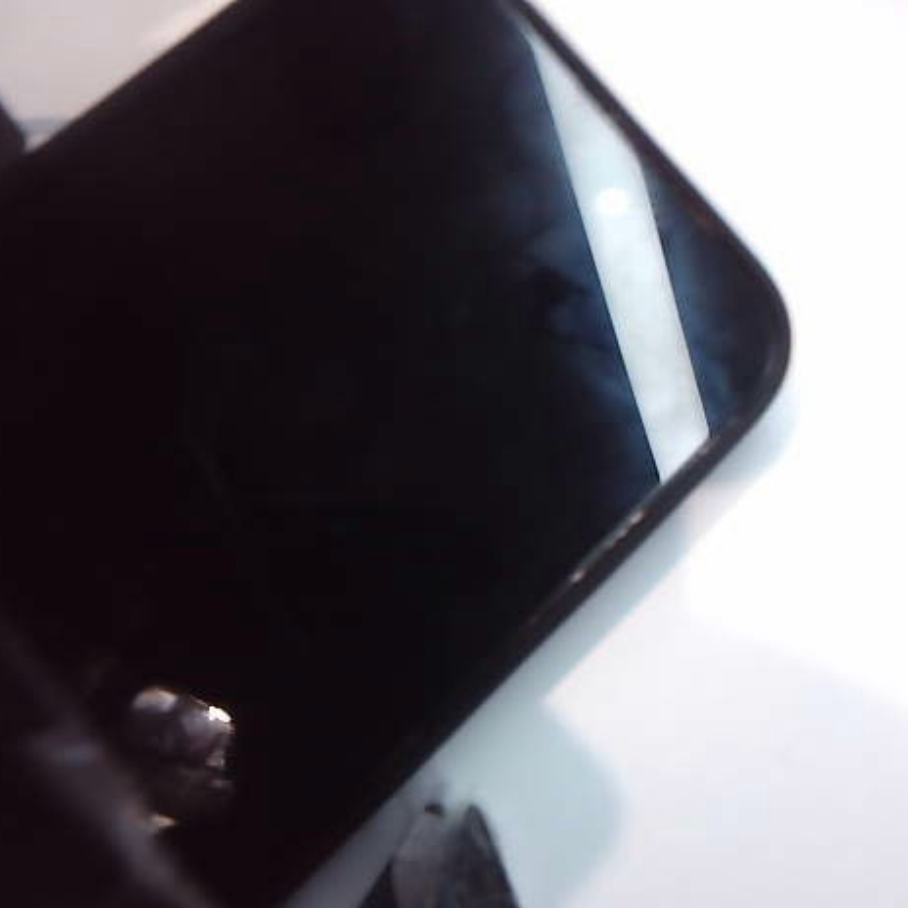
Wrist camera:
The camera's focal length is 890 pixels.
1. I'm aiming for the phone at x=304, y=376: left or right from here?
left
2. In the eye-in-hand camera, how far vertically is the phone at x=304, y=376 from the gripper's approach line? (in meters) Digits only. Use signs: + is up.
0.03
3. Robot self-check: advance 0.068 metres in gripper direction; still short of the phone at x=304, y=376?
No.
